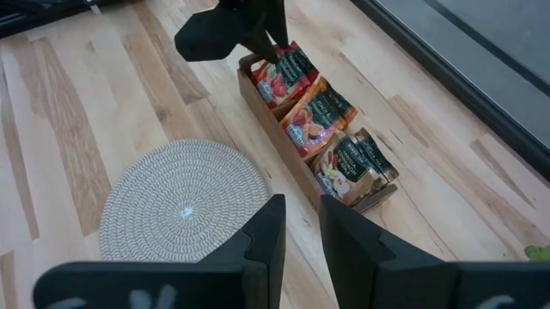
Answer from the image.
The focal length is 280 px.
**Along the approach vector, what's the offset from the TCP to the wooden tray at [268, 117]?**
24.9 centimeters.

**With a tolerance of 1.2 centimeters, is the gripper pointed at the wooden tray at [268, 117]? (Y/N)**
N

